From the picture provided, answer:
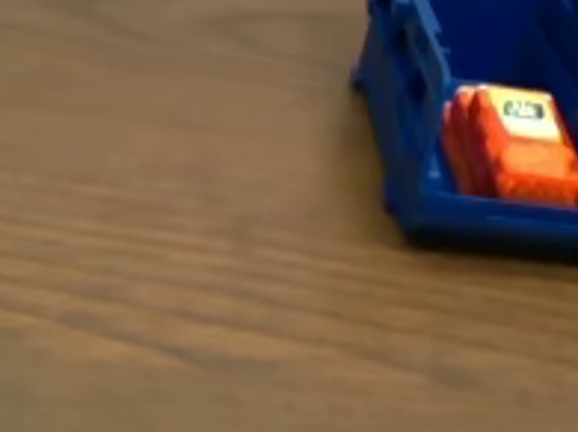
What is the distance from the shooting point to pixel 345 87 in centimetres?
50.3

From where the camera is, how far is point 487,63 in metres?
0.51

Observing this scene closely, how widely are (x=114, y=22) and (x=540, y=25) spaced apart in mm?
222

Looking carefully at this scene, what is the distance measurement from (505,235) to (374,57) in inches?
4.68

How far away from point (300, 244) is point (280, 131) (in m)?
0.08

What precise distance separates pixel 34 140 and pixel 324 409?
175 millimetres

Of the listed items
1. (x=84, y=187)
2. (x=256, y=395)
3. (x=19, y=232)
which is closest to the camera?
(x=256, y=395)

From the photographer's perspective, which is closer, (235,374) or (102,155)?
(235,374)

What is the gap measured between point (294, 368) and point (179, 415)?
47mm

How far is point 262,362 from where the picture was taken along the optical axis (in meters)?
0.34

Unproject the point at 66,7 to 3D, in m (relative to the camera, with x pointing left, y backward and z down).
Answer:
(0.121, -0.511, -0.114)

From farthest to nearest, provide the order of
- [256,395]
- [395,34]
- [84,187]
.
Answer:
[395,34], [84,187], [256,395]

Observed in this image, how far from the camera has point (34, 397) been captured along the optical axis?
307mm

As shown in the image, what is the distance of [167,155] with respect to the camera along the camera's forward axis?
42.2 centimetres

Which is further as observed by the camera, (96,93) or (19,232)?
(96,93)

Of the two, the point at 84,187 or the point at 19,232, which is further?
the point at 84,187

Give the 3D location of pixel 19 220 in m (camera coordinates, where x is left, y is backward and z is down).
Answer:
(0.104, -0.369, 0.001)

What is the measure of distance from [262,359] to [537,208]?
128 mm

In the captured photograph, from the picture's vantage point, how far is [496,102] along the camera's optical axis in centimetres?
41.2

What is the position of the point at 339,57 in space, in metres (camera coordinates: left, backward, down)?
(-0.028, -0.527, -0.088)

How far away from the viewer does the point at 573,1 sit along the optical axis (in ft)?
1.49

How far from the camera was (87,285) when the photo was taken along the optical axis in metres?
0.35

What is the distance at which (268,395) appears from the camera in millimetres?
329
